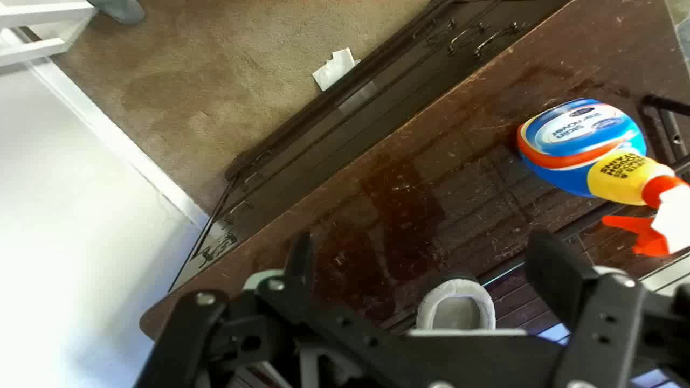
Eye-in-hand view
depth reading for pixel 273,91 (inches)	43.9
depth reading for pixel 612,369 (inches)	2.9
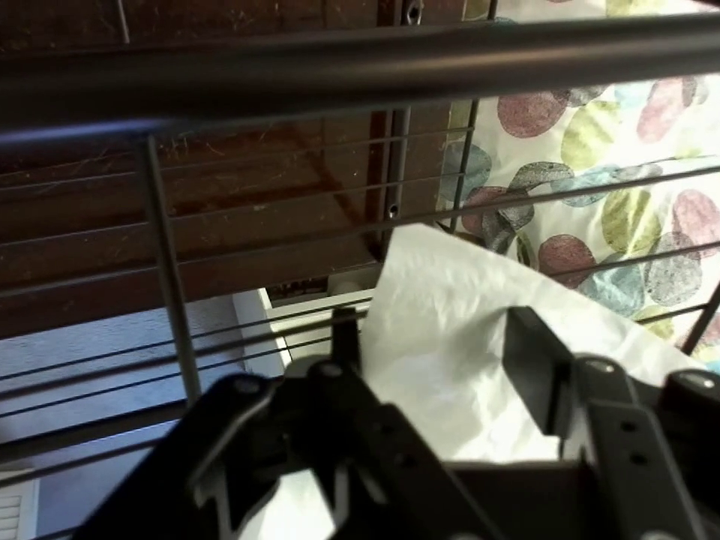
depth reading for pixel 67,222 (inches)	16.9
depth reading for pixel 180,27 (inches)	14.6
